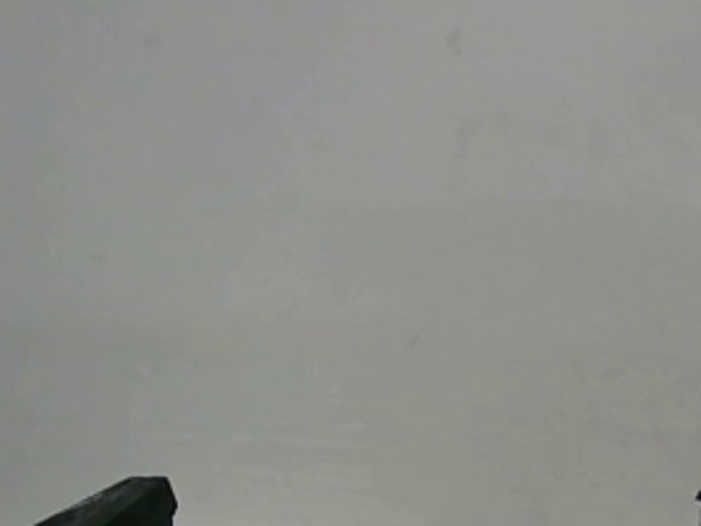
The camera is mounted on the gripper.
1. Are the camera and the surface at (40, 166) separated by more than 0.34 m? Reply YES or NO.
YES.
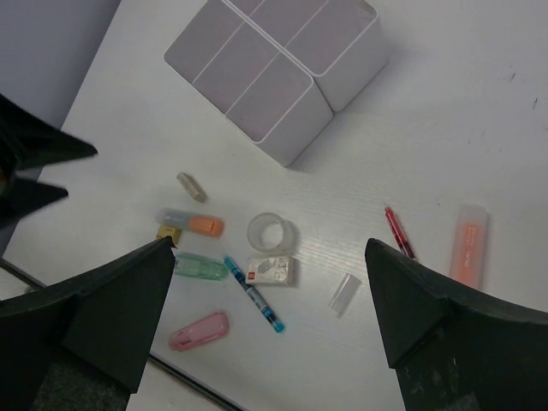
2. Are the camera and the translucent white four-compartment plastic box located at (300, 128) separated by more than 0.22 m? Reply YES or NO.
YES.
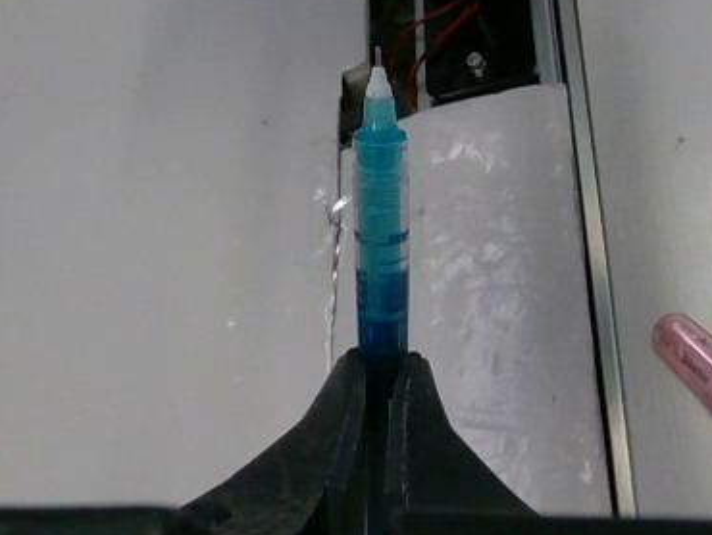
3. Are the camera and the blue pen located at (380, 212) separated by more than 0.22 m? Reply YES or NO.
NO.
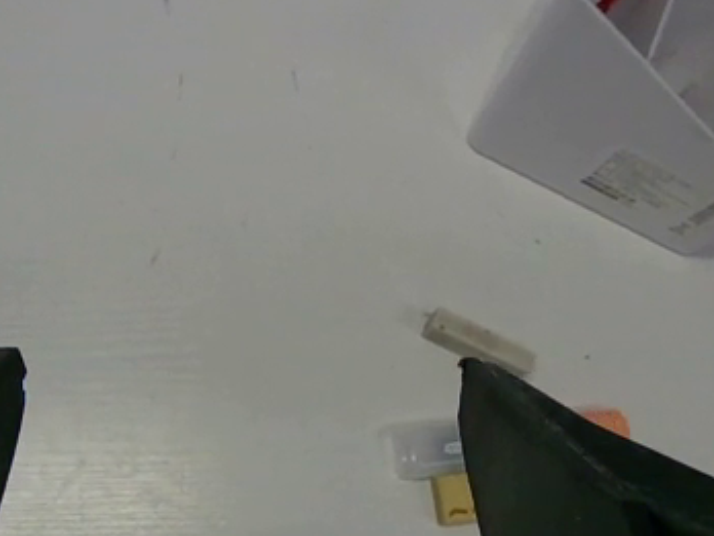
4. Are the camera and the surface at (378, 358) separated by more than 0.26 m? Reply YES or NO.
YES.
